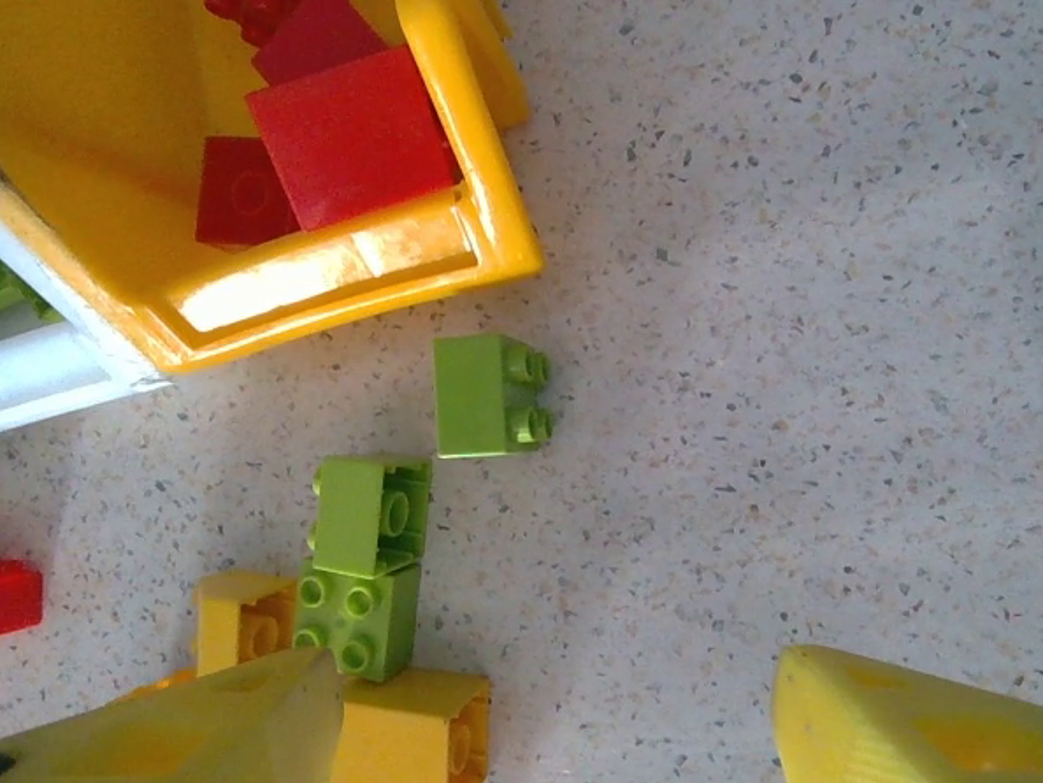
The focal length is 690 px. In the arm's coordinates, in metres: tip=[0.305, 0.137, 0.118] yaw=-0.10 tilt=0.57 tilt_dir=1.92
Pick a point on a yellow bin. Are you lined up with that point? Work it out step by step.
Yellow bin: at (104, 92)
Where the gripper would land: (653, 566)
Error right in the picture ≈ -0.144 m
Error up in the picture ≈ 0.134 m
Picture right, in the arm's axes = (cos(yaw), sin(yaw)) = (cos(-0.10), sin(-0.10)) = (0.995, -0.100)
Picture up, in the arm's axes = (-sin(yaw), cos(yaw)) = (0.100, 0.995)
Move = error right × picture right + error up × picture up = -0.144 × (0.995, -0.100) + 0.134 × (0.100, 0.995) = (-0.130, 0.148) m
Target = tip + move = (0.305, 0.137) + (-0.130, 0.148) = (0.175, 0.285) m
Distance to move = √((-0.130)² + 0.148²) = 0.197 m
Lined up (within 0.02 m)? 0.197 ≥ 0.02, so no
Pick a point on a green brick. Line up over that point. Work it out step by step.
Green brick: at (490, 376)
Where the gripper would land: (653, 566)
Error right in the picture ≈ -0.036 m
Error up in the picture ≈ 0.052 m
Picture right, in the arm's axes = (cos(yaw), sin(yaw)) = (cos(-0.10), sin(-0.10)) = (0.995, -0.100)
Picture up, in the arm's axes = (-sin(yaw), cos(yaw)) = (0.100, 0.995)
Move = error right × picture right + error up × picture up = -0.036 × (0.995, -0.100) + 0.052 × (0.100, 0.995) = (-0.031, 0.055) m
Target = tip + move = (0.305, 0.137) + (-0.031, 0.055) = (0.274, 0.192) m
Distance to move = √((-0.031)² + 0.055²) = 0.063 m
Lined up to begin with (within 0.02 m)? 0.063 ≥ 0.02, so no
